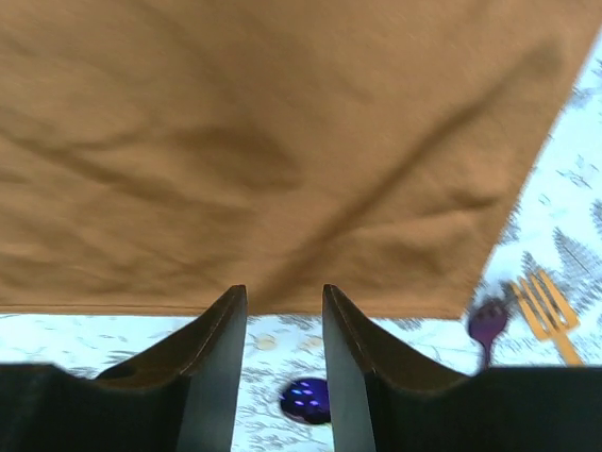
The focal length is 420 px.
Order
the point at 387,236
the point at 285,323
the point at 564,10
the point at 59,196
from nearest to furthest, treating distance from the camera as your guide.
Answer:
the point at 564,10, the point at 59,196, the point at 387,236, the point at 285,323

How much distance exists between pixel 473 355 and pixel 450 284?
73mm

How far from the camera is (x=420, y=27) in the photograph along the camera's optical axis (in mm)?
141

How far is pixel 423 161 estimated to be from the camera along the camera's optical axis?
0.174m

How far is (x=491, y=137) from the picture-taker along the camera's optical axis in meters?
0.170

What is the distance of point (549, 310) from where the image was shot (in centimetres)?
23.8

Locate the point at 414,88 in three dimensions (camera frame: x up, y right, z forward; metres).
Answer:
(0.050, 0.041, 0.155)

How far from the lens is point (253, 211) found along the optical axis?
0.604 ft

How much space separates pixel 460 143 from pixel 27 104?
16.5 centimetres

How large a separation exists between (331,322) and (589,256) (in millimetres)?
171

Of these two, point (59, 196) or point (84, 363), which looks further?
point (84, 363)

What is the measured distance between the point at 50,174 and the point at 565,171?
0.710 ft

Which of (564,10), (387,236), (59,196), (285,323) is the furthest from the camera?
(285,323)

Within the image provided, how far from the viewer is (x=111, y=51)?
0.460 ft

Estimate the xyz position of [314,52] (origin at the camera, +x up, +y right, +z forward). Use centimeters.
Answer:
(5.9, 0.4, 14.5)

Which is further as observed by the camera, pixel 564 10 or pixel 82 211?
pixel 82 211

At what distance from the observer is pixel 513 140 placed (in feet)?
0.563

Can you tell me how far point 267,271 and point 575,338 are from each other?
0.655ft

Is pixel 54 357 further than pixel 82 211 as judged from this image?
Yes

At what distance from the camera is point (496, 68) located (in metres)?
0.151

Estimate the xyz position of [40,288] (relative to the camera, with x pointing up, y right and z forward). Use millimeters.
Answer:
(-32, -131, 204)

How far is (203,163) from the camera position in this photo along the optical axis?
0.168 m

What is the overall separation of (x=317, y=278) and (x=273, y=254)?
2.7cm
